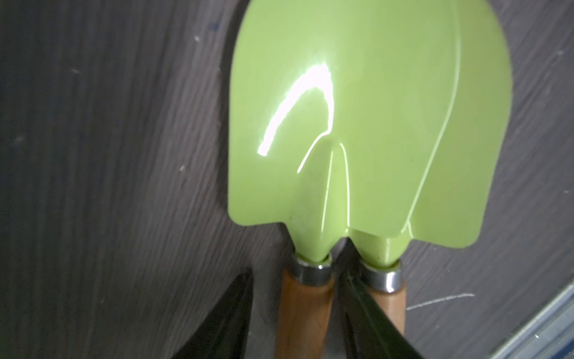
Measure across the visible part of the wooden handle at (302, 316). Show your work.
True span ≈ 2.1 cm
Edge pixels: (279, 313), (328, 320)
Span in pixels = √((328 − 279)² + (320 − 313)²) = 49 px
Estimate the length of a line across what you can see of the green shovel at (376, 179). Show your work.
True span ≈ 8.8 cm
Edge pixels: (228, 179), (491, 179)
Span in pixels = 491 − 228 = 263 px
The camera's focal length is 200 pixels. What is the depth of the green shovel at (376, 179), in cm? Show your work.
Distance = focal length × true span ÷ span in pixels = 200 × 8.8 ÷ 263 = 6.7 cm
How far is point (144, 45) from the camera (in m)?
0.059
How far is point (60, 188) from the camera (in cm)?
6.9
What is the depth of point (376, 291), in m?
0.082
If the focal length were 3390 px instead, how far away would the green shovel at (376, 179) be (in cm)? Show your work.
Distance = focal length × true span ÷ span in pixels = 3390 × 8.8 ÷ 263 = 113.4 cm
